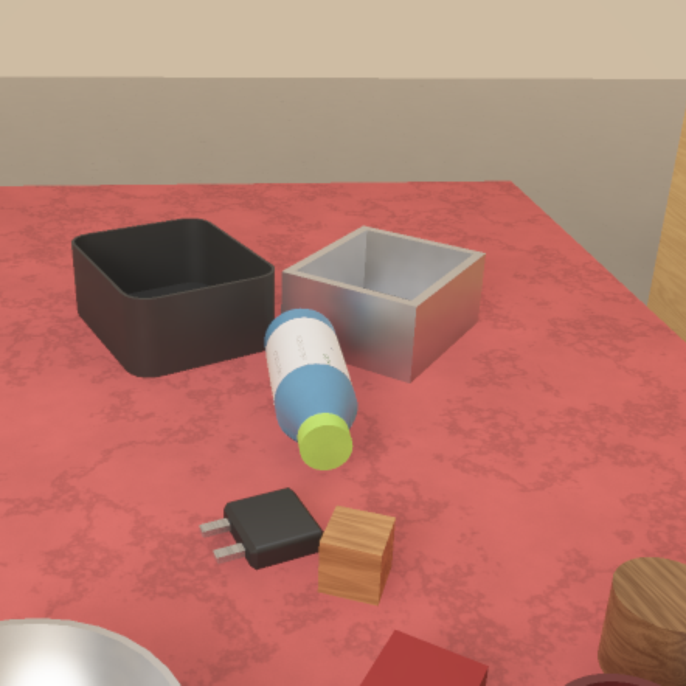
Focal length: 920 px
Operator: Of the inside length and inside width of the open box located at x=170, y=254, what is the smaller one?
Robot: Roughly 11.1 centimetres.
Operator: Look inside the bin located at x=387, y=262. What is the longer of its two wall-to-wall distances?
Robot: Roughly 10.7 centimetres.
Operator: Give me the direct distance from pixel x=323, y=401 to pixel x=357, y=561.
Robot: Roughly 12.0 centimetres.
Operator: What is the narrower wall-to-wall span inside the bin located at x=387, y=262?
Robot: Roughly 9.3 centimetres.
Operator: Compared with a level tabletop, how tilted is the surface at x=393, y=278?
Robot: Roughly 90°.
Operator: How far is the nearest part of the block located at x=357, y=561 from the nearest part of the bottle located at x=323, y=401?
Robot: Roughly 6.0 centimetres.
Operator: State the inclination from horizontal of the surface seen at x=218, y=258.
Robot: Roughly 90°.
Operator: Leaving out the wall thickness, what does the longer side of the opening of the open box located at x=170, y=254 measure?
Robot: Roughly 13.8 centimetres.
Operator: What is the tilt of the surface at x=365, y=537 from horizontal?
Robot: Roughly 0°.
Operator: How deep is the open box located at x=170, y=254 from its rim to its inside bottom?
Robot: Roughly 5.7 centimetres.
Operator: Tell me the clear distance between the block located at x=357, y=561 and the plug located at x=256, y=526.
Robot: Roughly 0.6 centimetres.
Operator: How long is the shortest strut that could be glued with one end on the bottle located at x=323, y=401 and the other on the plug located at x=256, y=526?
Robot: Roughly 2.2 centimetres.
